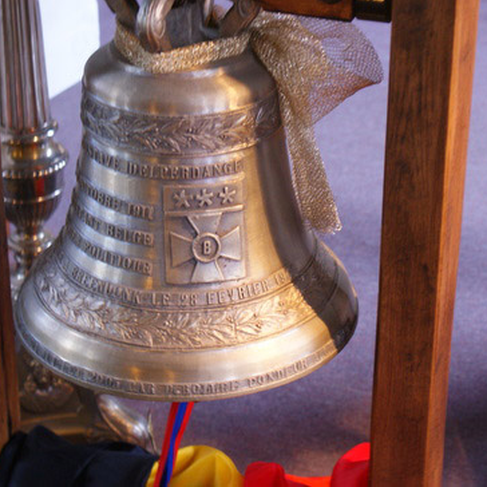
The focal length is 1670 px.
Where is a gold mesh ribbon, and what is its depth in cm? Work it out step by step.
Location: (297, 79)
Endpoints: (118, 26), (340, 221)
Span in pixels = √((340 − 118)² + (221 − 26)²) = 295 px
Real span ≈ 27.4 cm
Distance from the camera = focal length × real span ÷ span in pixels = 1670 × 27.4 ÷ 295 = 155.1 cm
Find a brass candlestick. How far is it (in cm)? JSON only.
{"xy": [35, 209], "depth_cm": 234.3}
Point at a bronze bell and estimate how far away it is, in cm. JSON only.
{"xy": [183, 244], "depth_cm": 153.0}
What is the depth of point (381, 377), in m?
1.534
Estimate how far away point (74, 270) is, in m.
1.601
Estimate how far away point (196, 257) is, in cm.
153.2
